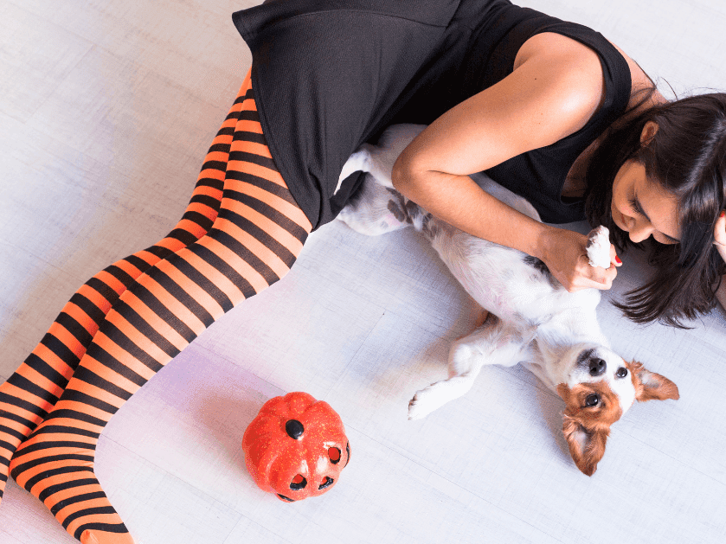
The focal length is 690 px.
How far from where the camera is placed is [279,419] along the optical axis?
118 centimetres

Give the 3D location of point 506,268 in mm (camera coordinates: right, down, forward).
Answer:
(255, -6, 1209)

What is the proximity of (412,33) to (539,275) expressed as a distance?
46 cm

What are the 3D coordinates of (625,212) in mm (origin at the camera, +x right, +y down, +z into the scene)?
(394, -90, 1013)

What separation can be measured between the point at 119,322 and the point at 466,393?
0.64 metres

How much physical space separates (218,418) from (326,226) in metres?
0.43

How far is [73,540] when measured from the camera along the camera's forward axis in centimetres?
125

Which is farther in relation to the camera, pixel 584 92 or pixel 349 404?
pixel 349 404

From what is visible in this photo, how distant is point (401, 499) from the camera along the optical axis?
1275 millimetres

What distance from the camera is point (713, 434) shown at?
1294 mm

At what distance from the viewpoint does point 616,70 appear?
1.00 meters

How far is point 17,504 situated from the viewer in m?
1.26

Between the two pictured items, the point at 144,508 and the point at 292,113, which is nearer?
the point at 292,113

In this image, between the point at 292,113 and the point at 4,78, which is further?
the point at 4,78

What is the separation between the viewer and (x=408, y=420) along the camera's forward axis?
4.31ft

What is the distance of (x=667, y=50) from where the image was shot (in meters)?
1.54

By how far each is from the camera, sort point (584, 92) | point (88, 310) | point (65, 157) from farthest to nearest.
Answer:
point (65, 157), point (88, 310), point (584, 92)

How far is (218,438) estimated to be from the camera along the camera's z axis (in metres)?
1.31

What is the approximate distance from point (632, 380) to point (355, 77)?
2.31ft

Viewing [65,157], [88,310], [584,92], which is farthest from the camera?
[65,157]

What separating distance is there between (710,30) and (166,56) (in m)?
1.24

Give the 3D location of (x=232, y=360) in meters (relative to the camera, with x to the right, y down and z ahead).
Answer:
(-0.25, 0.17, 1.36)

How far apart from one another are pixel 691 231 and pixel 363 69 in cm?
55
